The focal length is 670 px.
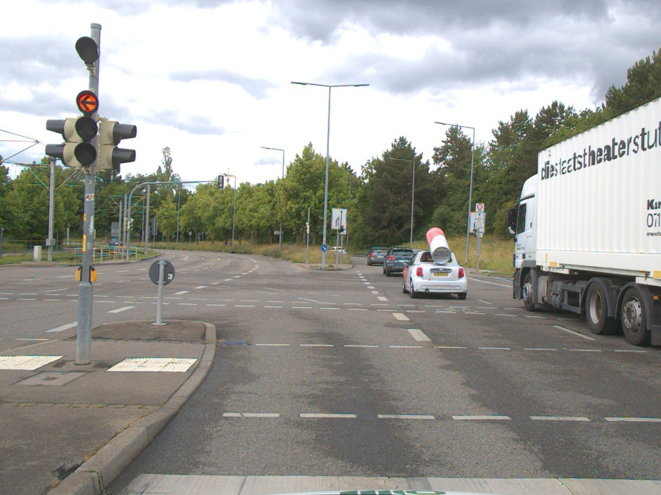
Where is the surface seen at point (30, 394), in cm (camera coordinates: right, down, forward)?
(-287, 135, 653)

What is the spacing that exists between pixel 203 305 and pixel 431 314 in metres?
5.62

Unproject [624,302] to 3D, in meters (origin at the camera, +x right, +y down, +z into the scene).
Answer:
(4.94, 0.88, 11.02)

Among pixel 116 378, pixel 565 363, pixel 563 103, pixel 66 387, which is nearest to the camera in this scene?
pixel 66 387

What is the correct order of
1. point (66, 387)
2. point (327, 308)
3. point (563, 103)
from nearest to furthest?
point (66, 387)
point (327, 308)
point (563, 103)

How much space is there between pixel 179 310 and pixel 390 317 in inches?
187

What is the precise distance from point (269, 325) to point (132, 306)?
196 inches

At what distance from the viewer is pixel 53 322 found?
12343 millimetres

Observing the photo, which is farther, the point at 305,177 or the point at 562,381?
the point at 305,177

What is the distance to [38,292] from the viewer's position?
20.5m

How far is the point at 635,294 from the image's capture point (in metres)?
10.8

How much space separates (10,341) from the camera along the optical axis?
10.1m

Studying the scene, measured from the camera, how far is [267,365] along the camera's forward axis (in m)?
8.48

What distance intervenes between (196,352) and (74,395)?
2.69 meters

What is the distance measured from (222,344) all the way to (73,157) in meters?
3.53

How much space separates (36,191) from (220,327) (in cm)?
7460

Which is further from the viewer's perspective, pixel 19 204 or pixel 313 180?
pixel 19 204

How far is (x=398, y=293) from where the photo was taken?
22.7 meters

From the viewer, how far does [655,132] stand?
984cm

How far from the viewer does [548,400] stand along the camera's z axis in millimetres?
6711

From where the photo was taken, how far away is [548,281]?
15168 mm

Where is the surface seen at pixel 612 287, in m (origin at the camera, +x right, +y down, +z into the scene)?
(4.93, 0.67, 11.48)

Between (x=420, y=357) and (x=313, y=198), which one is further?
(x=313, y=198)
